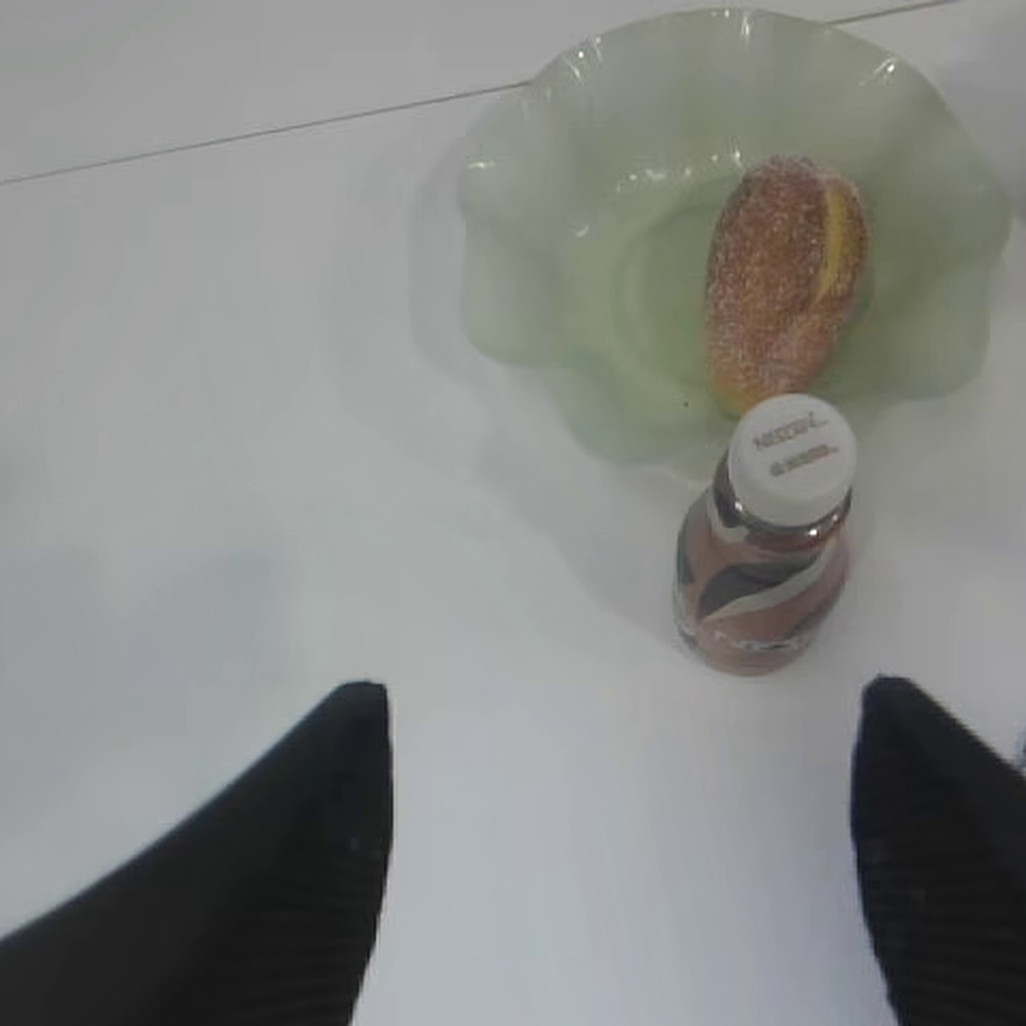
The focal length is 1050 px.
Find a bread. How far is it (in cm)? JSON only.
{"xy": [789, 240], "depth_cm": 40.1}
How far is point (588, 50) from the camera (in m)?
0.45
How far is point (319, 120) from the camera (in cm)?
51.0
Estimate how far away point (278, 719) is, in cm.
40.6
